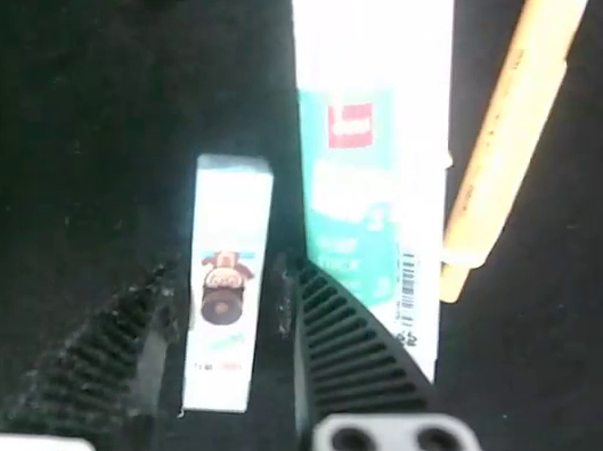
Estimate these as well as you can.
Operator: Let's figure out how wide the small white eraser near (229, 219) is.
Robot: 1.6cm
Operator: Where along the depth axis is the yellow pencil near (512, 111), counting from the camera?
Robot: 11.3cm
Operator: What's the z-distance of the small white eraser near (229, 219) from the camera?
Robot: 11.2cm
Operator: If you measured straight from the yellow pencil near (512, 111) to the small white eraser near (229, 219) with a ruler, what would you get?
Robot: 6.6cm
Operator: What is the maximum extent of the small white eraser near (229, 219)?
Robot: 6.5cm
